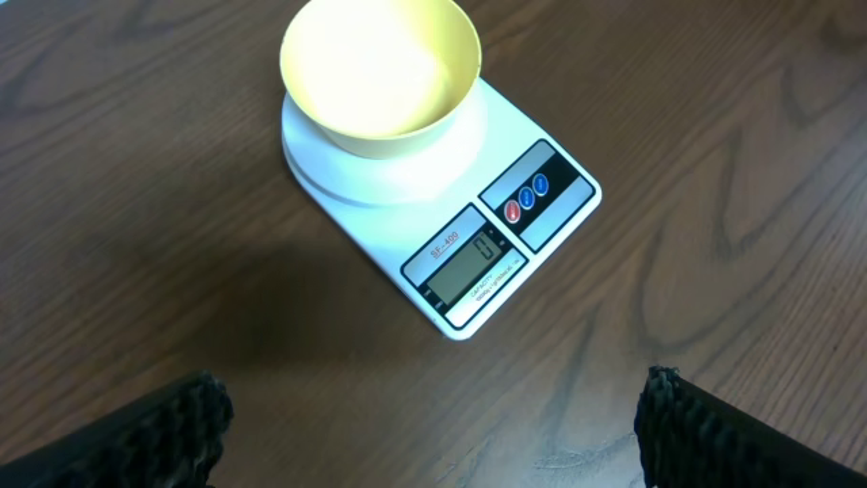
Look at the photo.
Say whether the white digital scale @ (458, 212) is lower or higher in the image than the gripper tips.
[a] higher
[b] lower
a
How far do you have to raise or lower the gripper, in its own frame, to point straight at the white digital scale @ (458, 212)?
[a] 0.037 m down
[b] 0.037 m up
a
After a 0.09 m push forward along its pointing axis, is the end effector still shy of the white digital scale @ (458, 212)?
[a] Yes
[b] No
a
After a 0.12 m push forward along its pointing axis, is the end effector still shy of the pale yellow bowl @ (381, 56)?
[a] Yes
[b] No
a
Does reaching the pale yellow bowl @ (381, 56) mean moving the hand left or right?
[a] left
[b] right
a
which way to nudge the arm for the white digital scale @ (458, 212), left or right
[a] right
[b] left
a
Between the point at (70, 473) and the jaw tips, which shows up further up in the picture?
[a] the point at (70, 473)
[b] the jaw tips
b
